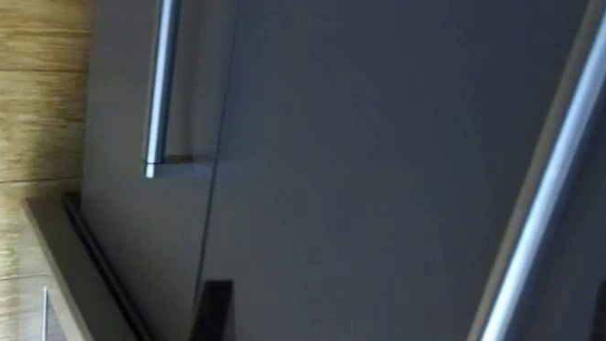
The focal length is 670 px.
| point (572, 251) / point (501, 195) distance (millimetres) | 36 |
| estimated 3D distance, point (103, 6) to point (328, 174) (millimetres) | 389 |
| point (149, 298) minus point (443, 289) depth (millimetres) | 302 |
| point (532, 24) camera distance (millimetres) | 241 |
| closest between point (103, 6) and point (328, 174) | point (328, 174) |
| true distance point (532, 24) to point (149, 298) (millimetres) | 438 |
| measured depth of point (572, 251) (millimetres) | 228 |
